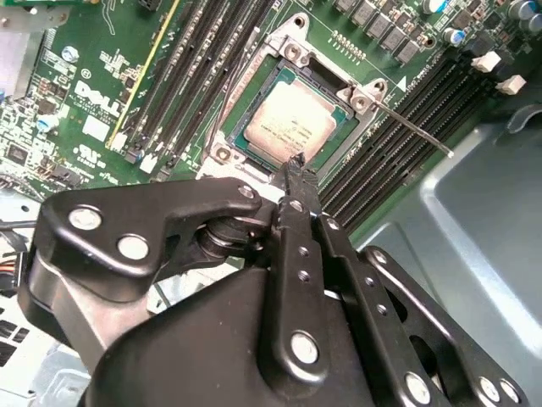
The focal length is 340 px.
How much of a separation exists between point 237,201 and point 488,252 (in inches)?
4.94

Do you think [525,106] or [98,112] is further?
[98,112]

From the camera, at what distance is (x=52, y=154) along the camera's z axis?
21.0 centimetres

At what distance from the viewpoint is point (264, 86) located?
0.185 metres

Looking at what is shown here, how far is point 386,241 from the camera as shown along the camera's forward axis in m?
0.218

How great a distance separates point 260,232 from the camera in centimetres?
11.6

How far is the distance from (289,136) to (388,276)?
108 millimetres

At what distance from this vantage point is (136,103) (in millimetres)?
173

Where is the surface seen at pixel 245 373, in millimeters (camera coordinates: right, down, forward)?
(-4, 31, 60)

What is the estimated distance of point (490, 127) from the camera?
196mm

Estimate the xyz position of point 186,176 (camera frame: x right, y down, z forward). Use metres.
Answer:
(-0.054, -0.016, 0.217)

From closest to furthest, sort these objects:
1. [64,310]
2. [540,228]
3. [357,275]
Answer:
[64,310] < [357,275] < [540,228]

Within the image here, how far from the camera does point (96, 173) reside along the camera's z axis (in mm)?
217

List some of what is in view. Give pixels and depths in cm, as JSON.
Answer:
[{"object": "cpu", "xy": [288, 122], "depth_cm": 18.9}]

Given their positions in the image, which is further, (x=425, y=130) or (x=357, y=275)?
(x=425, y=130)

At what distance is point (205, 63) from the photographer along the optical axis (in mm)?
179

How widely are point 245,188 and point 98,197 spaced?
0.050m

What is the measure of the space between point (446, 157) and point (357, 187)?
58 mm
